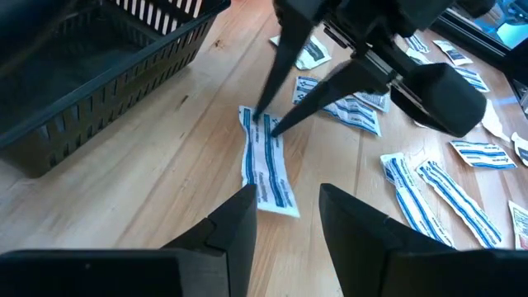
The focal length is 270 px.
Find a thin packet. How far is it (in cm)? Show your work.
Location: (459, 58)
Edge pixels: (435, 40), (464, 63)
Size in the image = √((464 - 435)² + (63 - 40)²) = 37 px
Actual size ≈ 6.0 cm
Distance = focal length · actual size / size in the image = 270 · 6.0 / 37 = 43.8 cm
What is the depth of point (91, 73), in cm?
17.5
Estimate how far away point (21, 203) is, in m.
0.12
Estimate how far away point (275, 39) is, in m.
0.27
